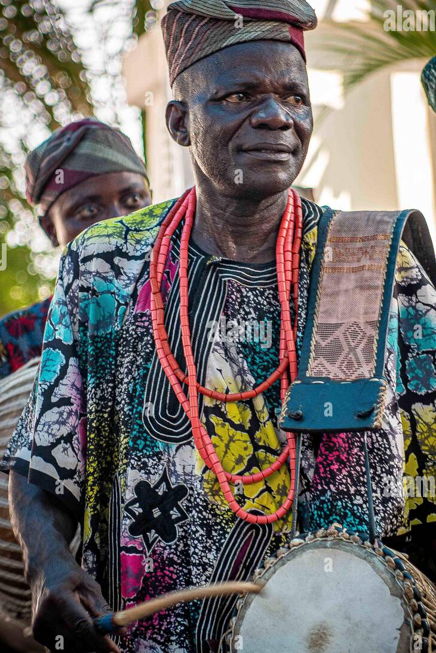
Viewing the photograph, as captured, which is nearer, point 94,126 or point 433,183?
point 94,126

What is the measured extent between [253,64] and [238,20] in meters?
0.14

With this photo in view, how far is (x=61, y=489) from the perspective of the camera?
2.82 m

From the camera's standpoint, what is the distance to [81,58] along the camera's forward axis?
10.9 meters

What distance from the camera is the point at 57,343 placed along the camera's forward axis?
2.98m

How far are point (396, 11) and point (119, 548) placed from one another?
15.7 feet

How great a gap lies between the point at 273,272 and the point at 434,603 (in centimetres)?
106

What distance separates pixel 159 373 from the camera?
2.91 meters

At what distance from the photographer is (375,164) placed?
6951mm

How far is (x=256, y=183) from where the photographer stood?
295 centimetres

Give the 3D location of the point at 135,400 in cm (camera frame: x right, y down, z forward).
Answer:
(-22, 20, 288)

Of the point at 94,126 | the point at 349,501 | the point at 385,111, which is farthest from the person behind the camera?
the point at 385,111

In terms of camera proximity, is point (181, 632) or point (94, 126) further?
point (94, 126)

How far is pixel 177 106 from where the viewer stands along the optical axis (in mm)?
3218

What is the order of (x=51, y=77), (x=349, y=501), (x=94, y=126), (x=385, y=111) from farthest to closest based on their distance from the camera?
1. (x=51, y=77)
2. (x=385, y=111)
3. (x=94, y=126)
4. (x=349, y=501)

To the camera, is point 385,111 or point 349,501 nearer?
point 349,501

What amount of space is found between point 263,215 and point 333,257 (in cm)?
24

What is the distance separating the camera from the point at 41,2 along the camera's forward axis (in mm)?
10093

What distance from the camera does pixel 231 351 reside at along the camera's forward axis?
291 cm

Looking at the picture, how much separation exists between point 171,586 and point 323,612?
51 centimetres

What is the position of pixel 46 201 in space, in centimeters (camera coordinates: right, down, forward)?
(-78, -57, 497)

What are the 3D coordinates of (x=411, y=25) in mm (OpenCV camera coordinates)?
(1107, -1715, 6204)

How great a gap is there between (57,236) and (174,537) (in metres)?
2.51
